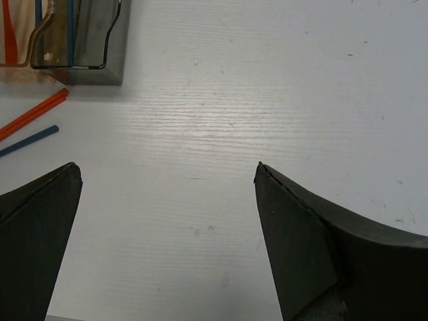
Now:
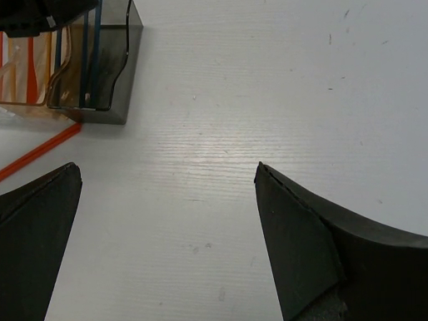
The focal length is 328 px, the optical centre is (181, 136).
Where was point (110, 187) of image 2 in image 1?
[102, 163]
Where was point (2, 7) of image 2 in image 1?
moved
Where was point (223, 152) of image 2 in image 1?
[228, 125]
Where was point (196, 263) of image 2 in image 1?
[197, 246]
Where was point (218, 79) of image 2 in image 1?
[224, 42]
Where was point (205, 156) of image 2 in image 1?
[208, 130]
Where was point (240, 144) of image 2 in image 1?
[247, 116]
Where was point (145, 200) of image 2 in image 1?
[141, 178]
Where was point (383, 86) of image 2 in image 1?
[411, 52]
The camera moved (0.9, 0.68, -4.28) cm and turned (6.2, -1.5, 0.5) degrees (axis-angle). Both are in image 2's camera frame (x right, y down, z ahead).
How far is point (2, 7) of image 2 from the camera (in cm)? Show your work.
Match in image 1: it moved, so can't triangulate
Estimated depth: about 26.4 cm
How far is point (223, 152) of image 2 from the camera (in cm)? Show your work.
Match in image 1: (228, 125)
Lens distortion: small
With the camera's turn undone = (228, 125) rotated by (-6.2, 1.5, -0.5) degrees = (237, 160)
Disparity in x = 237 - 223 = 14 px
Pixels from centre = 237 - 181 = 56 px
Depth = (focal length * move right - pixels from centre * move ahead) / disparity = (328 * 0.9 - 56 * (-4.28)) / 14 = (295.2 - (-239.68)) / 14 = 534.88 / 14 = 38.2 cm
